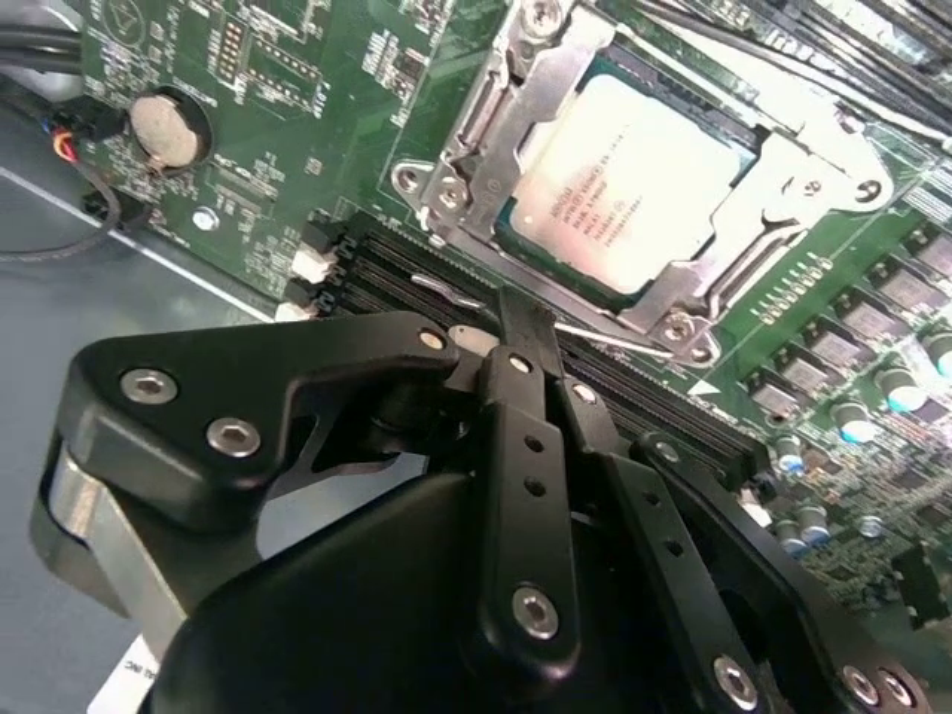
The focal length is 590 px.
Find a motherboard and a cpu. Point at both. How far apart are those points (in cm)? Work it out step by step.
Motherboard: at (298, 88), depth ≈ 15.2 cm
Cpu: at (632, 188), depth ≈ 13.8 cm
Gap in the image plane ≈ 8.8 cm
Depth gap = 15.2 − 13.8 = 1.4 cm
Distance = √(gap in the image plane² + depth gap²) = √(8.8² + 1.4²) = 8.9 cm
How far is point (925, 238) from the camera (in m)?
0.133
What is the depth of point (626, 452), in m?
0.117
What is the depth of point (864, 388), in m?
0.161
